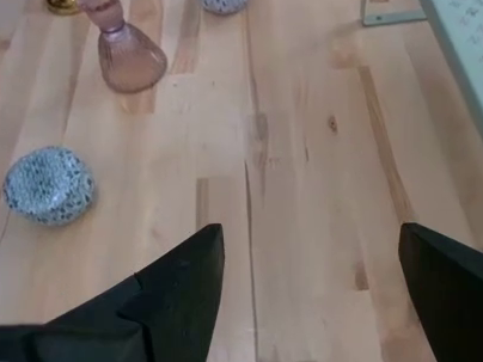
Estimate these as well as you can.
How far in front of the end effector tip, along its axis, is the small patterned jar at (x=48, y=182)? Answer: around 18.8 centimeters
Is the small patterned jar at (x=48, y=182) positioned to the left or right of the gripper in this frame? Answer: left
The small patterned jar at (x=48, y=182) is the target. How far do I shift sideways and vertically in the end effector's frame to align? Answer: 19.7 centimeters left, 5.3 centimeters down
